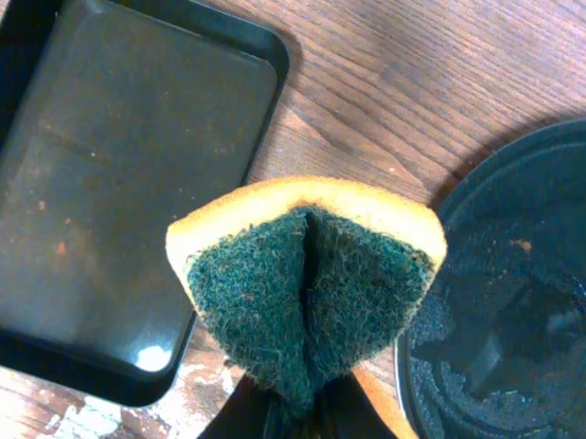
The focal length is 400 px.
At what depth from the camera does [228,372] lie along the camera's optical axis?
302mm

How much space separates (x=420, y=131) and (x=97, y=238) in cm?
26.3

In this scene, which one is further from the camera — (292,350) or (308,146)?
(308,146)

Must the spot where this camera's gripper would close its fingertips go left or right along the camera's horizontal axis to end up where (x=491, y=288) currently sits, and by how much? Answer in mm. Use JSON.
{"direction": "right", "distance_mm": 157}

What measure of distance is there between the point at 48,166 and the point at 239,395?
29.4 cm

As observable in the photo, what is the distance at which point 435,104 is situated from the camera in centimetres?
32.0

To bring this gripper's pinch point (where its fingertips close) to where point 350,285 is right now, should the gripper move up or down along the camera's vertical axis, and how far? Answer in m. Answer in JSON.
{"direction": "up", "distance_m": 0.022}

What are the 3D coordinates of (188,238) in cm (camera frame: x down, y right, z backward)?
(0.3, -1.7, -6.4)

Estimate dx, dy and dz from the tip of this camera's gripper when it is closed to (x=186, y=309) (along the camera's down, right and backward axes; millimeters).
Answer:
(34, -81, -204)

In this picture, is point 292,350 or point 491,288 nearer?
point 292,350

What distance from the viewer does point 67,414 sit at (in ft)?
0.957

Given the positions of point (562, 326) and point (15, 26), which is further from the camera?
point (562, 326)

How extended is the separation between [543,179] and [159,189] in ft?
0.996

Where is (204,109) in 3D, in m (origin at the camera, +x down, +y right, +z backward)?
(-0.084, -0.068, -0.304)

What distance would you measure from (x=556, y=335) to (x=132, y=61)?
0.397 meters

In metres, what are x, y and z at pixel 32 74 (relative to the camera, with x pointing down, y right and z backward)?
(-0.107, -0.193, -0.294)

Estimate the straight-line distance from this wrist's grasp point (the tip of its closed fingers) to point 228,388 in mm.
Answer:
232

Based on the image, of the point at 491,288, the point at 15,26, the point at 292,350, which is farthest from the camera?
the point at 491,288

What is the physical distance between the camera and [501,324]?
1.020 ft

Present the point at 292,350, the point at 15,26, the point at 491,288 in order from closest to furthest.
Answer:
the point at 292,350
the point at 15,26
the point at 491,288

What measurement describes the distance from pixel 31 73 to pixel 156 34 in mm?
96

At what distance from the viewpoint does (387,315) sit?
0.069m

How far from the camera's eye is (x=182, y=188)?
0.301m

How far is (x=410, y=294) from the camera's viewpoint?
0.217 ft

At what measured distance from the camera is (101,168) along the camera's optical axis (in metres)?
0.297

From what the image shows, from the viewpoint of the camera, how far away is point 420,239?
6.3 centimetres

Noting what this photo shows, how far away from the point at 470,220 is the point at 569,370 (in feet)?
0.482
